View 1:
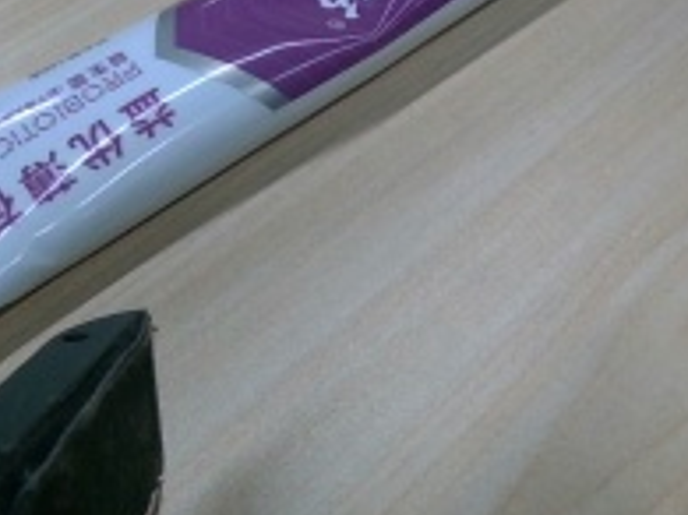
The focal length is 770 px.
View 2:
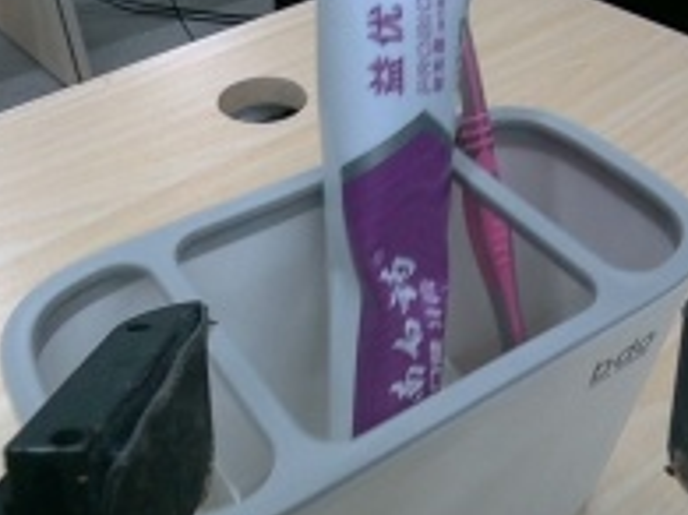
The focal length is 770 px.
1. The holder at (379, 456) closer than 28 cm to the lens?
Yes
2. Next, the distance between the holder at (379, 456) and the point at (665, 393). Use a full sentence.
The actual distance between the holder at (379, 456) and the point at (665, 393) is close to 19.0 cm.
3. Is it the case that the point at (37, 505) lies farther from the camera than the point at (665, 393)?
No
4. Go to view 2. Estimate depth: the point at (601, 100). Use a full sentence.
The point at (601, 100) has a depth from the camera of 43.6 cm.
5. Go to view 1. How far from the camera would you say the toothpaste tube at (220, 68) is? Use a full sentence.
The camera is separated from the toothpaste tube at (220, 68) by 14.2 cm.
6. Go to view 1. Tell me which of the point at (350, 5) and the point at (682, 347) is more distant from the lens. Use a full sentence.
Of the point at (350, 5) and the point at (682, 347), the one farther from the camera is the point at (350, 5).
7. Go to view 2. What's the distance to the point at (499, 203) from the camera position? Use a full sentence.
From the lens, the point at (499, 203) is about 18.3 cm away.
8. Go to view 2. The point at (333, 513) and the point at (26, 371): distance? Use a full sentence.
As the crow flies, the point at (333, 513) to the point at (26, 371) is 6.3 cm.
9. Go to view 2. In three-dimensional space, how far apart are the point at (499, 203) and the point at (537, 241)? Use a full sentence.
The segment joining the point at (499, 203) and the point at (537, 241) has a length of 1.4 cm.
